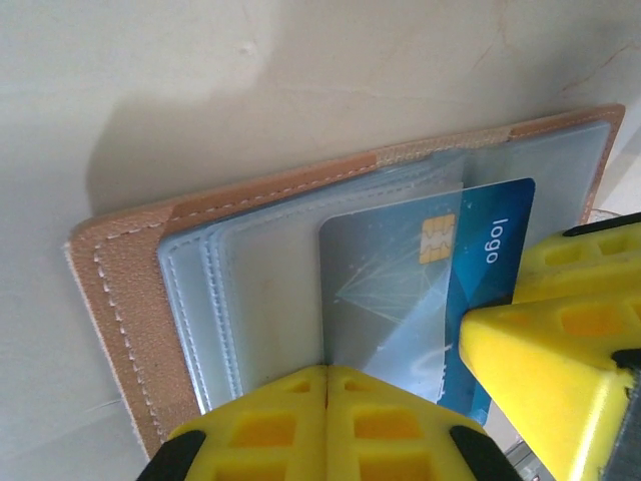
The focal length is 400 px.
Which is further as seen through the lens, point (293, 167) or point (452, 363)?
point (452, 363)

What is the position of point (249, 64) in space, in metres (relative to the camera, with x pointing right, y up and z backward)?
(-0.012, 0.029, -0.064)

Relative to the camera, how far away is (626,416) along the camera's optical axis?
2.70 inches

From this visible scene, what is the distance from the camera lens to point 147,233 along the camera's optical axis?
6.4 cm

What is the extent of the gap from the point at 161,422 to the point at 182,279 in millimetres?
35

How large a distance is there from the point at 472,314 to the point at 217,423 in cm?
6.6

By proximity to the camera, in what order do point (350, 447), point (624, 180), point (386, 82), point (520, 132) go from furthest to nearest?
point (624, 180) → point (520, 132) → point (386, 82) → point (350, 447)

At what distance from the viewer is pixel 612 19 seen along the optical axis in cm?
11.4

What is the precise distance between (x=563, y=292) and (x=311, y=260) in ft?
0.220

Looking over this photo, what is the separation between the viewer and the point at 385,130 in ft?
0.281

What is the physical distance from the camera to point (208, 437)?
62 mm

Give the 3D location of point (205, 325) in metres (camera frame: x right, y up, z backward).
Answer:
(-0.021, -0.015, -0.071)

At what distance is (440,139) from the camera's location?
0.305ft

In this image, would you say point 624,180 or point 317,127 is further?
point 624,180

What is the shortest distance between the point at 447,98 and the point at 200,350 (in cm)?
7.7

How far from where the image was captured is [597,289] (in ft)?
0.315

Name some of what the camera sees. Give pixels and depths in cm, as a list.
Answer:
- dark blue credit card (491,251): 9.6 cm
- card holder (121,292): 6.5 cm

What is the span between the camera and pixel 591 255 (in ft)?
0.335
